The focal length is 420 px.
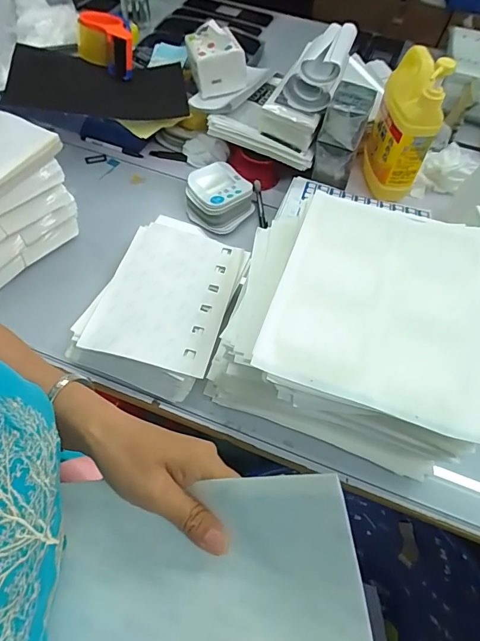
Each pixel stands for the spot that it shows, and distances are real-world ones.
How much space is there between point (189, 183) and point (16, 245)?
0.285 m

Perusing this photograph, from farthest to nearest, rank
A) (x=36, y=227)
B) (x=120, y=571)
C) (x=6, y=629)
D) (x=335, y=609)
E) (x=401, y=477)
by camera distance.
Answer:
(x=36, y=227) → (x=401, y=477) → (x=120, y=571) → (x=335, y=609) → (x=6, y=629)

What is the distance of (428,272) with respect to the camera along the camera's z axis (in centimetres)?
46.3

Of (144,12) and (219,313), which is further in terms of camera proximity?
(144,12)

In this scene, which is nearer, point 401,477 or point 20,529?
point 20,529

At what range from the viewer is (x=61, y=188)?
1.991 feet

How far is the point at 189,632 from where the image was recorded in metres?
0.267

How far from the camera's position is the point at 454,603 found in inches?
26.80

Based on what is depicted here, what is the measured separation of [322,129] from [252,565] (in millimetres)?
620

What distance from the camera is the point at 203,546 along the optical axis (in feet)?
0.894

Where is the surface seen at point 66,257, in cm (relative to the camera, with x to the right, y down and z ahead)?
(-27.5, -10.1, 67.0)

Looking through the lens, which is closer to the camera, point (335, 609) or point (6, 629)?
point (6, 629)

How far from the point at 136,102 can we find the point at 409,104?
463 millimetres

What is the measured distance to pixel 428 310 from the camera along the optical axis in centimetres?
44.9

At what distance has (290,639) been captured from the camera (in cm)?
25.3

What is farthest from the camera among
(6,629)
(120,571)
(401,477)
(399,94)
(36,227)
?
(399,94)

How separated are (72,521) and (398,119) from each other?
71.5 centimetres

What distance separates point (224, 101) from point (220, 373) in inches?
19.01

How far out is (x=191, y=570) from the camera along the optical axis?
276 mm

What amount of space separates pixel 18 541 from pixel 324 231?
1.323 ft

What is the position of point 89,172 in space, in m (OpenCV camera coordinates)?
(-0.274, -0.270, 0.768)

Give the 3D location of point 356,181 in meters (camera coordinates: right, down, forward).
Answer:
(0.228, -0.274, 0.828)

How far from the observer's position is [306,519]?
9.86 inches
